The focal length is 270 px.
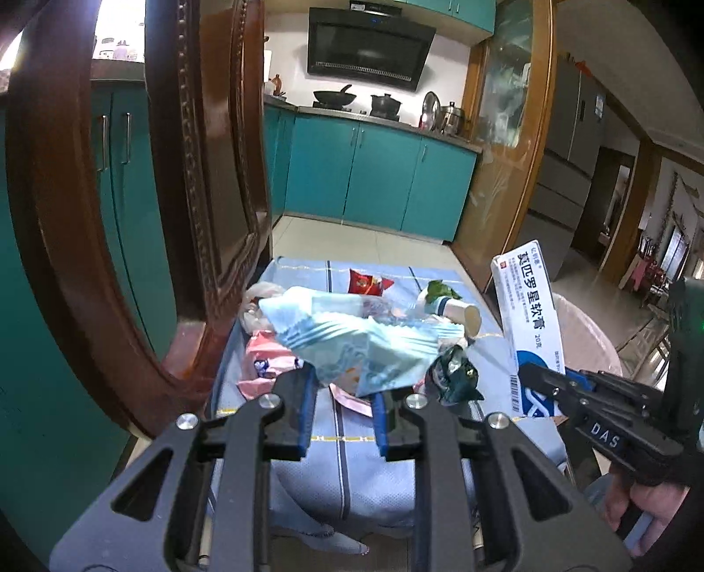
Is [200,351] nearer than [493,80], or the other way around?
[200,351]

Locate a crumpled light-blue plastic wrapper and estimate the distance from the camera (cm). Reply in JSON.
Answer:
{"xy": [352, 343], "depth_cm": 8.9}

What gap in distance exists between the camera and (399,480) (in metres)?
0.214

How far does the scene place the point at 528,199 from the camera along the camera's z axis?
122.0cm

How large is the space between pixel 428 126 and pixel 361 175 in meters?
0.728

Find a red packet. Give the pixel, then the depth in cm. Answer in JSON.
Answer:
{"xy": [367, 281], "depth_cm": 38.7}

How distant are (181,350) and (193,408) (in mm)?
47

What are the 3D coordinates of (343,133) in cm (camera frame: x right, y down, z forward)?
(1.2, -101.1, 161.0)

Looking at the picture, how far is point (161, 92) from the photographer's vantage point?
5.08 inches

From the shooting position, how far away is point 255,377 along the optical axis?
248 mm

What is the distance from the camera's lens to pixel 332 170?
1.747 meters

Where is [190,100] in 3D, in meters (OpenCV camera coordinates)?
(-0.120, -0.146, 0.152)

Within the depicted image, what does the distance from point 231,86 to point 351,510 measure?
474 millimetres

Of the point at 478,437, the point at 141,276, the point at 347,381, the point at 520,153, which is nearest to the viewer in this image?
the point at 478,437

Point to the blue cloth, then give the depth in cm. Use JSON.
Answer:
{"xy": [374, 475], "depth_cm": 21.5}

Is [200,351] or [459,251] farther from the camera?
[459,251]

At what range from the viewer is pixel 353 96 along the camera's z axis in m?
1.636

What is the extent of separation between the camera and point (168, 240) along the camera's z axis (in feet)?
0.602

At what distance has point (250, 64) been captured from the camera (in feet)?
1.055

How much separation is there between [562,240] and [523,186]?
78.3 centimetres
